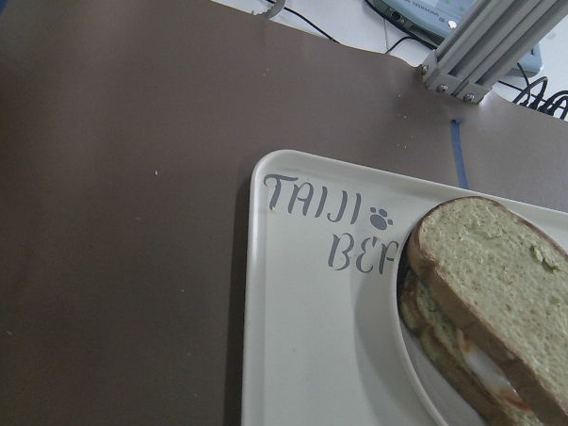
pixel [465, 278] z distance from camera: 287 mm.
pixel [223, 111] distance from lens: 343 mm.
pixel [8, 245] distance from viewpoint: 247 mm.
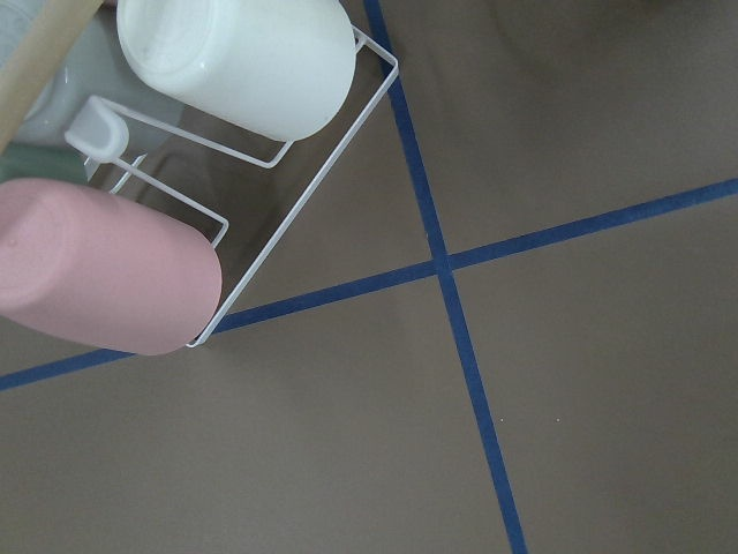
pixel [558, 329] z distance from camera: 341 mm.
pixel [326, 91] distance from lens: 247 mm.
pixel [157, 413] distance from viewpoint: 367 mm.
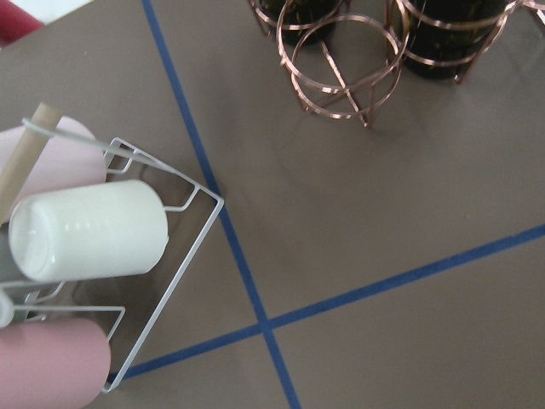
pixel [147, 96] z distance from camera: 417 mm.
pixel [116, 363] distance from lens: 400 mm.
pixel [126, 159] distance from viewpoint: 414 mm.
